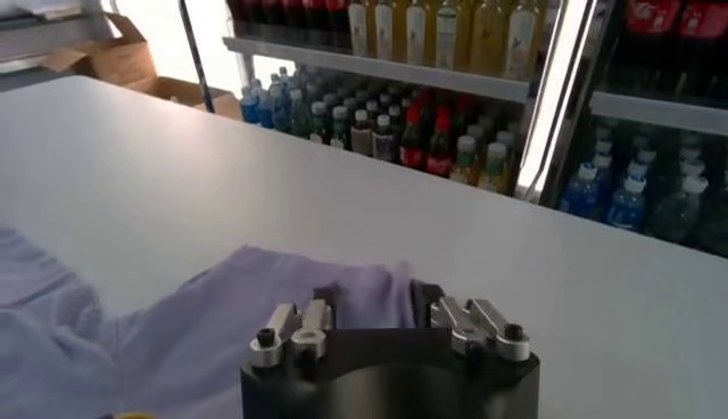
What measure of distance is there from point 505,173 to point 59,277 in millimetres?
787

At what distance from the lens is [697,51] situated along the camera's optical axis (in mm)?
574

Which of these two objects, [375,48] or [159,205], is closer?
[159,205]

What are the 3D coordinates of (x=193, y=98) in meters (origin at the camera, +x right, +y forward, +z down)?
(-1.100, 2.369, -0.727)

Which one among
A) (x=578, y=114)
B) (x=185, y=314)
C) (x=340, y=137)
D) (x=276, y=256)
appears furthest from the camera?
(x=340, y=137)

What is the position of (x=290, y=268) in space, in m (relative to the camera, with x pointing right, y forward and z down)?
(-0.052, 0.254, 0.036)

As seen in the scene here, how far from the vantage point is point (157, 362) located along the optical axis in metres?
0.203

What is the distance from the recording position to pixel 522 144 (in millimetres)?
652

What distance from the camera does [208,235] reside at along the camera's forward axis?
28.4cm

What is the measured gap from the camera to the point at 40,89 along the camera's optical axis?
0.566m

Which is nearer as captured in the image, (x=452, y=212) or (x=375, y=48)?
(x=452, y=212)

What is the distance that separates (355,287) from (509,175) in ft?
2.264

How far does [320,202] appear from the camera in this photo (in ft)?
1.018

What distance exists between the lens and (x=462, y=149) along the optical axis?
2.790ft

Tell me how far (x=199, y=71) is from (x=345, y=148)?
1.658 ft

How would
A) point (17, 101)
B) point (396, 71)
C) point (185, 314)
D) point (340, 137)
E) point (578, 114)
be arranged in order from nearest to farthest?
point (185, 314), point (17, 101), point (578, 114), point (396, 71), point (340, 137)

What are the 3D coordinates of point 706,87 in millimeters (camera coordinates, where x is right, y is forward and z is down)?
(539, 596, -201)

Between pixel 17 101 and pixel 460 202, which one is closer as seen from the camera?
pixel 460 202

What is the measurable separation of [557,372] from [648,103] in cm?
61.8

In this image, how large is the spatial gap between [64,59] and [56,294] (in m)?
2.594

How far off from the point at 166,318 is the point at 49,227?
0.163 m

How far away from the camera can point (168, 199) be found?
1.060 ft

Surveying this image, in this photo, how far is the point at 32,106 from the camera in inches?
20.15
